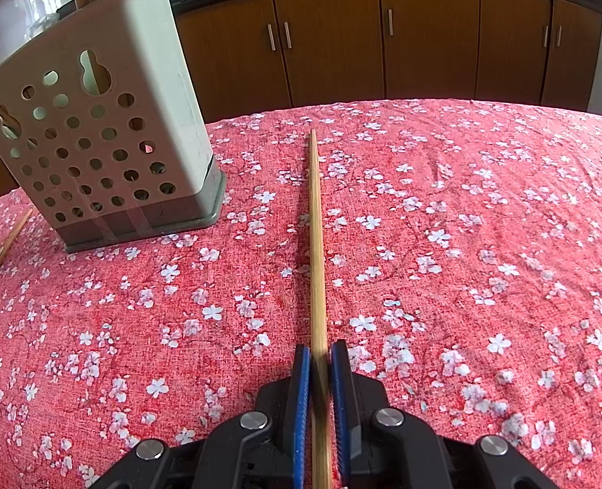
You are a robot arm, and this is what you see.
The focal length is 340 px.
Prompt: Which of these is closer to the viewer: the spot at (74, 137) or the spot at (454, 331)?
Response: The spot at (454, 331)

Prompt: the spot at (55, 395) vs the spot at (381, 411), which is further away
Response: The spot at (55, 395)

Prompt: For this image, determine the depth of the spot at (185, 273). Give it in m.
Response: 0.17 metres

